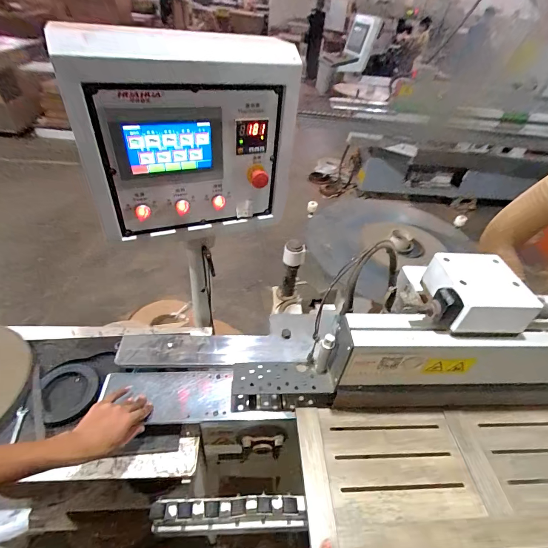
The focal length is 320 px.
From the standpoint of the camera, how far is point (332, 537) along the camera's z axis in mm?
574

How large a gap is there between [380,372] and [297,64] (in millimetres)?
629

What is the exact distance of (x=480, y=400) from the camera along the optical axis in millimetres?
769

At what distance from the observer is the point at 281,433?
0.780m

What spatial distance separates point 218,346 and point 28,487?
54.0cm

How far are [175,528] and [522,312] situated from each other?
77.0 centimetres

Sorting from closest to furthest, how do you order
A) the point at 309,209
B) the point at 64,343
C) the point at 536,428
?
the point at 536,428, the point at 64,343, the point at 309,209

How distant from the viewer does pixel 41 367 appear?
2.669ft

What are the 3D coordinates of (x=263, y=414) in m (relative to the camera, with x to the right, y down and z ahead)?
(-0.025, 0.327, 0.743)

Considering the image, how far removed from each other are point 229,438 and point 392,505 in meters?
0.389

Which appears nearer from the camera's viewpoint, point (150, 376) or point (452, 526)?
point (452, 526)

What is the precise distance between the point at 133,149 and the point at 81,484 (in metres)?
0.805

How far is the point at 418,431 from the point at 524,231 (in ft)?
2.054

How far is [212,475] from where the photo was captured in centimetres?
103.3

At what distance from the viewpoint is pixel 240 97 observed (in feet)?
1.941

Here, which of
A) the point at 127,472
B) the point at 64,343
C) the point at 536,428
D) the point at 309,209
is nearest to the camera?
the point at 127,472

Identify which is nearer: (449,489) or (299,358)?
(449,489)

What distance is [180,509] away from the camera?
59.5cm

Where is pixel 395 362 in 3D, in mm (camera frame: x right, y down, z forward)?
(248, 181, 653)

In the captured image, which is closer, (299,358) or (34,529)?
(299,358)

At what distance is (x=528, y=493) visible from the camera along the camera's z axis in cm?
65.9

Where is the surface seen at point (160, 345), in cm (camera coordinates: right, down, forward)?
(-29.1, 18.3, 81.9)

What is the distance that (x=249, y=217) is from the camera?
783mm
